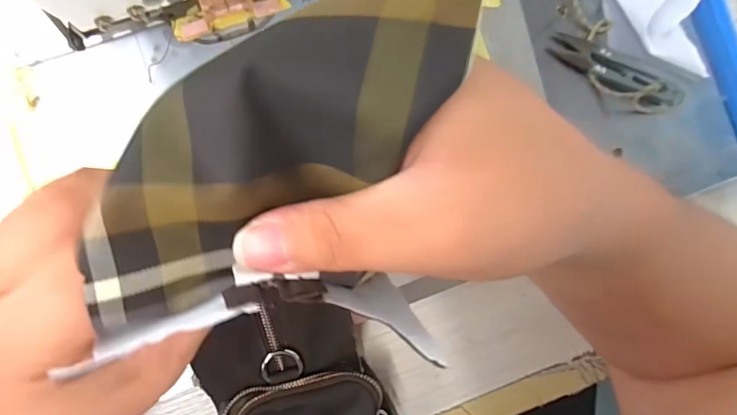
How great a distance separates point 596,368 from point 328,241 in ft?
1.059

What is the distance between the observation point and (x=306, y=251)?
138 millimetres

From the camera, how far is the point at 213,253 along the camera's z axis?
14.4 centimetres

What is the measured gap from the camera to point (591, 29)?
36.5cm

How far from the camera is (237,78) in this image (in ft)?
0.398

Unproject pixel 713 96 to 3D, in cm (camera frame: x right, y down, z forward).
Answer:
(27.8, -9.0, 38.1)

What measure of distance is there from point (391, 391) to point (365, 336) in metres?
0.047

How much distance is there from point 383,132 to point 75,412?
0.142m

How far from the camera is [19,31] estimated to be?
1.119ft

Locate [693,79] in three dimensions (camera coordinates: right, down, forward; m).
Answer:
(0.259, -0.102, 0.376)

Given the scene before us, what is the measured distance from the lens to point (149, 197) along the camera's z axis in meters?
0.126

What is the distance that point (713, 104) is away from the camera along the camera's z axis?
379 millimetres

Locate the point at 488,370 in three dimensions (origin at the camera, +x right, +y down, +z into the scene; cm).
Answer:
(9.2, 12.8, 35.6)

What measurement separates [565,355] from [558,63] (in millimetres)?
231

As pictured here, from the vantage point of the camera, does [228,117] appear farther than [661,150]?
No

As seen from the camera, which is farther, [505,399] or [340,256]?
[505,399]

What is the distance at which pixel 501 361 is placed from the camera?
358 mm

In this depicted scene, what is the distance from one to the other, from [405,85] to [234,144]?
51 millimetres

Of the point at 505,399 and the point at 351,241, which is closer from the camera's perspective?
the point at 351,241

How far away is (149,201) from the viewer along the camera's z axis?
127mm

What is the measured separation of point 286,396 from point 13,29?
354mm
